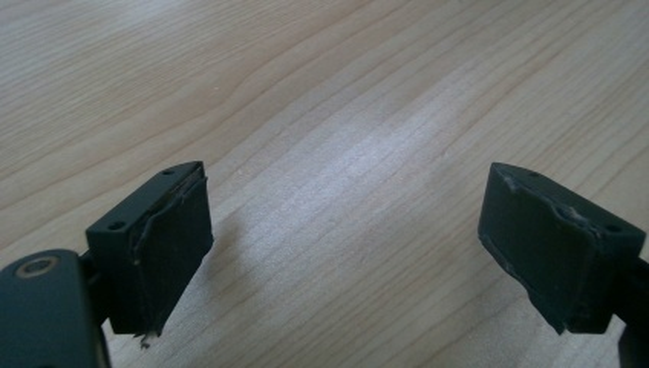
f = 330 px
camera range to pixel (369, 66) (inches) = 5.4
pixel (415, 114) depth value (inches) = 5.1
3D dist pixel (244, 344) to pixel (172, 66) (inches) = 4.3
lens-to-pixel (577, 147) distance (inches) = 4.9
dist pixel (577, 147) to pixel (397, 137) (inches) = 2.7
